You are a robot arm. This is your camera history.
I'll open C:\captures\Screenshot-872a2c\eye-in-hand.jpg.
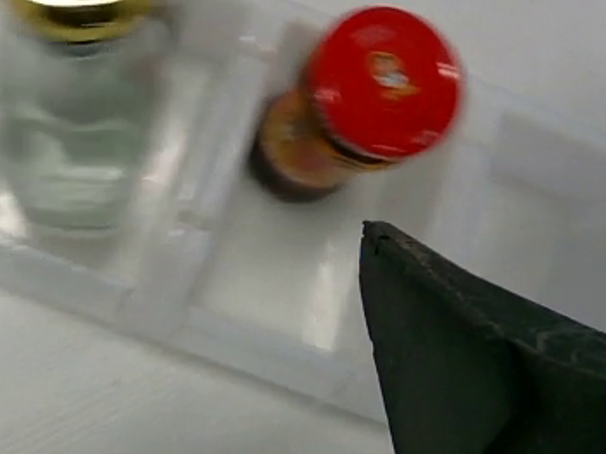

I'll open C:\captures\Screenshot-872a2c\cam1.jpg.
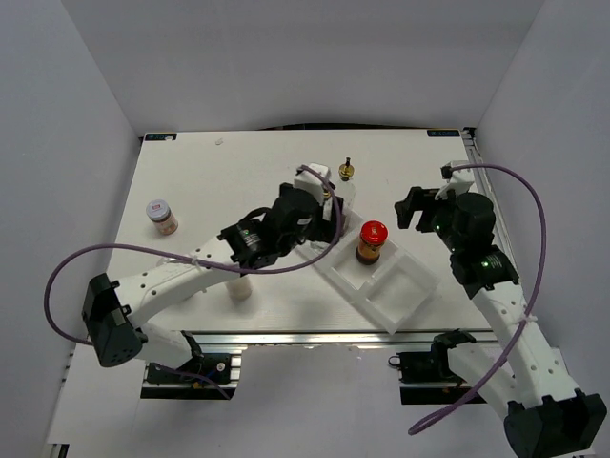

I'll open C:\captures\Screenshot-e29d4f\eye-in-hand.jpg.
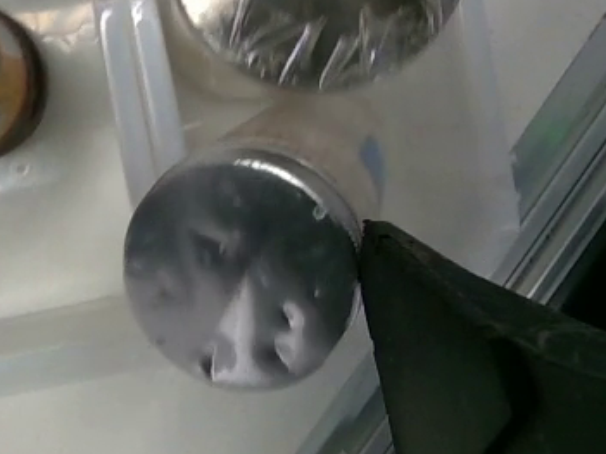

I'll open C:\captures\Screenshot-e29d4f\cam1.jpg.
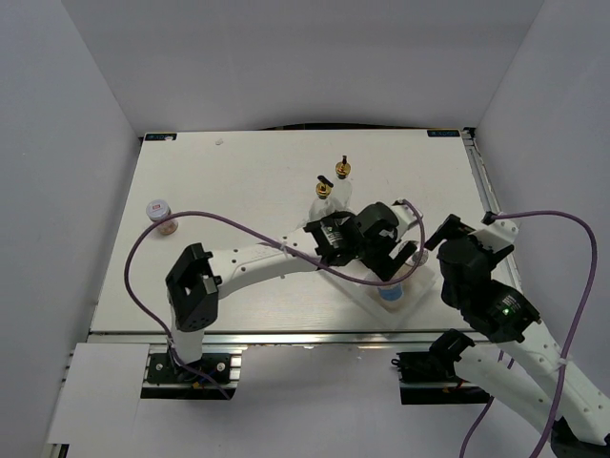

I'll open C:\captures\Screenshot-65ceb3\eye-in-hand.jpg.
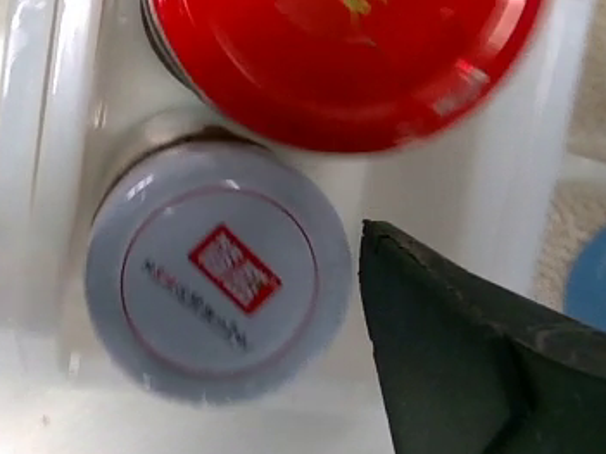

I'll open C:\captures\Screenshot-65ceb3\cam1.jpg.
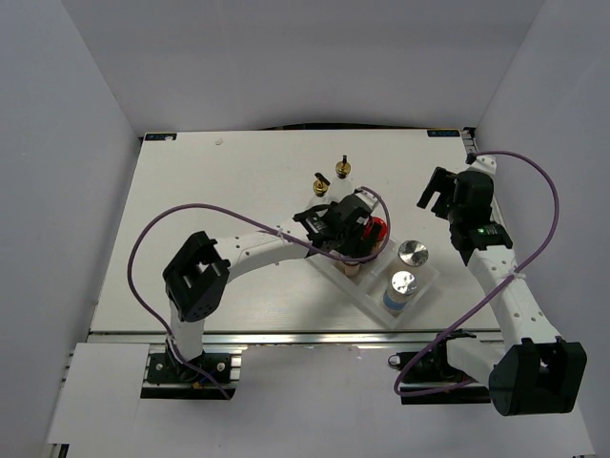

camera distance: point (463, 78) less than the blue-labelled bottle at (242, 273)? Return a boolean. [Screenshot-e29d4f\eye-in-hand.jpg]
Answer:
false
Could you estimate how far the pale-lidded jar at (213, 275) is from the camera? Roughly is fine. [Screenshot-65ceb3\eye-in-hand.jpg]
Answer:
approx. 150 mm
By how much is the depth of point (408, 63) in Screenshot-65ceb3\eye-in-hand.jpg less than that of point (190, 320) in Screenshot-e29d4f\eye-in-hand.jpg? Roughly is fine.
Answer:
42 mm
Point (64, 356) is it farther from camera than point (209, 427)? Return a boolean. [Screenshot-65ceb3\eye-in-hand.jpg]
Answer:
false
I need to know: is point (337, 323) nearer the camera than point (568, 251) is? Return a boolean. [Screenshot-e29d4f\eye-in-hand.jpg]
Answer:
true
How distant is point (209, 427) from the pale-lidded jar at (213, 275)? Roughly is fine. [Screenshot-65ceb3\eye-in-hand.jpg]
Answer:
approx. 136 mm
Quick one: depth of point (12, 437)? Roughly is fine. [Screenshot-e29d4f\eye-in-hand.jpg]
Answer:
approx. 302 mm
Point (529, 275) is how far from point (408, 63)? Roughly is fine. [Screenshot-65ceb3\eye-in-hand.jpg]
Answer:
approx. 103 mm
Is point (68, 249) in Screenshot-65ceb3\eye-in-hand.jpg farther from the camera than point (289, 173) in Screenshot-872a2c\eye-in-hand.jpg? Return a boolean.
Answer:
false
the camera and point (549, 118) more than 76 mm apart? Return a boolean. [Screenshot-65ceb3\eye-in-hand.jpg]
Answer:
true
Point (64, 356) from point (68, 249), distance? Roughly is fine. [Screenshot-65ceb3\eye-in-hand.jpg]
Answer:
approx. 39 mm
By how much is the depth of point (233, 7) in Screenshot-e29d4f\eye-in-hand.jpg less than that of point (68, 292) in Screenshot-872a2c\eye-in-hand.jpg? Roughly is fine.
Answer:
196 mm
